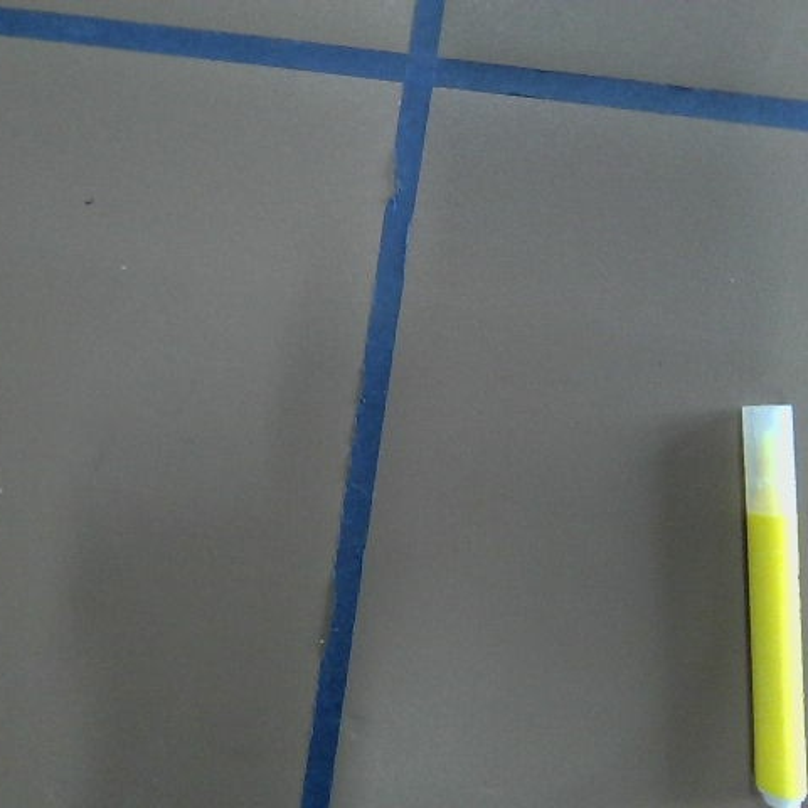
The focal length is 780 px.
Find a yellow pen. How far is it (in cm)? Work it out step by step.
Position in the image: (771, 608)
Endpoints: (747, 607), (799, 605)
Span in pixels = √((799 − 747)² + (607 − 605)²) = 52 px
Physical span ≈ 1.7 cm
Distance from the camera = focal length × physical span / span in pixels = 780 × 1.7 / 52 = 25.5 cm
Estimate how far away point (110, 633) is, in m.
0.28
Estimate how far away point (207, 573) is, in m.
0.27
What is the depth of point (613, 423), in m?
0.27
